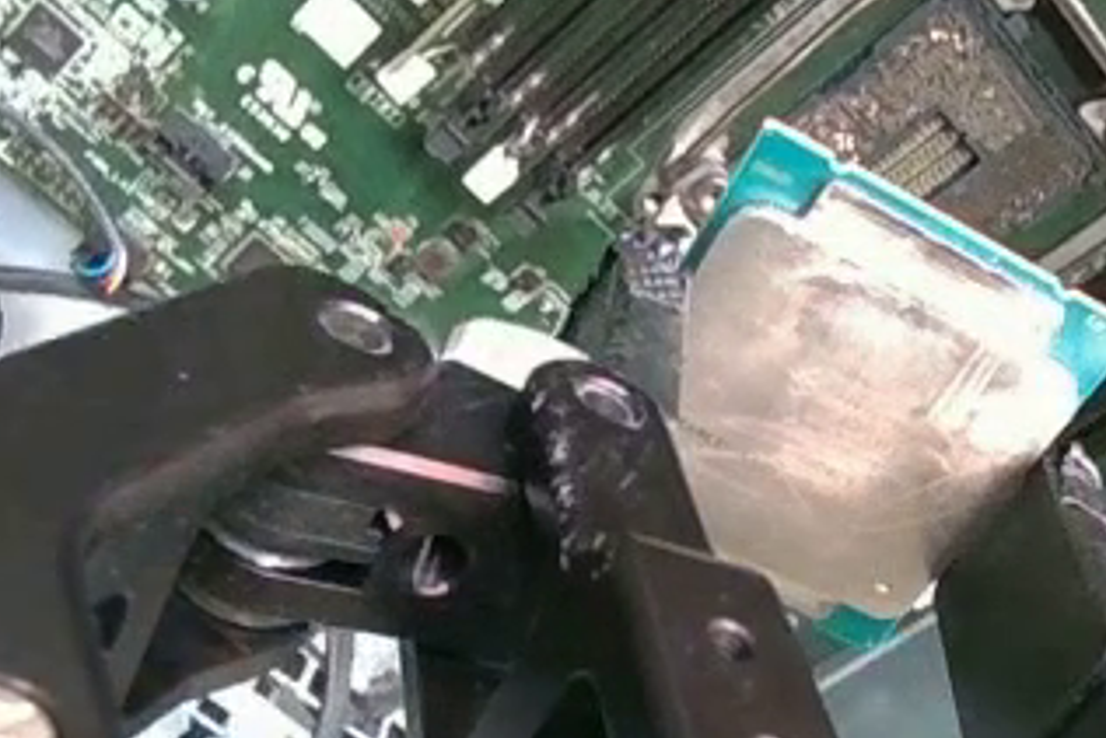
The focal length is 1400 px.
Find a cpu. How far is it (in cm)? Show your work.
Pixel: (869, 386)
Edge pixels: (686, 300), (1004, 485)
Size in the image = sqrt((1004 - 686)**2 + (485 - 300)**2) = 368 px
Real size ~ 4.0 cm
Distance = focal length * real size / size in the image = 1400 * 4.0 / 368 = 15.2 cm
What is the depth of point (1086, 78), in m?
0.268
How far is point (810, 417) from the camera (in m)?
0.146
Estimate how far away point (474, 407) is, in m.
0.114
